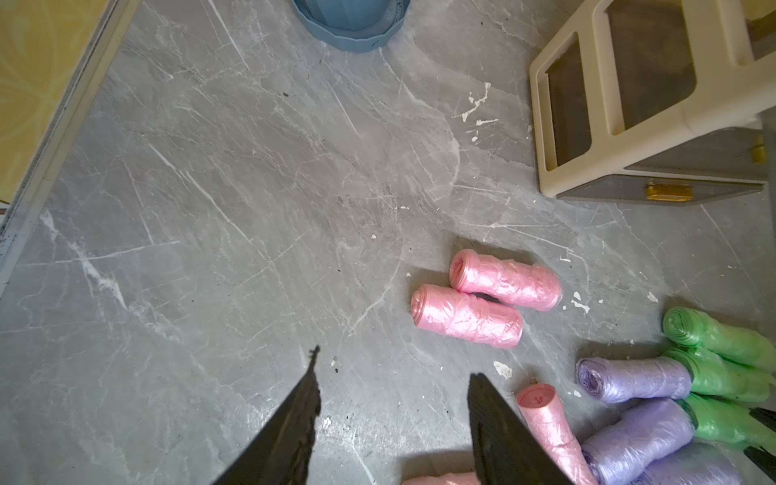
Which way — right or left — should the gripper move to back off from the pink roll near (524, 285)?
A. left
B. right
A
To get to the pink roll near (524, 285) in this view, which way must the green roll near (691, 327) slide, left or right?
A. left
B. right
A
From the camera's view, is my hand to the right of the lilac roll near (615, 381)?
A. No
B. Yes
A
Would the fingertips end up short of the pink roll near (524, 285) if the gripper moved forward exactly 300 mm?
A. No
B. Yes
A
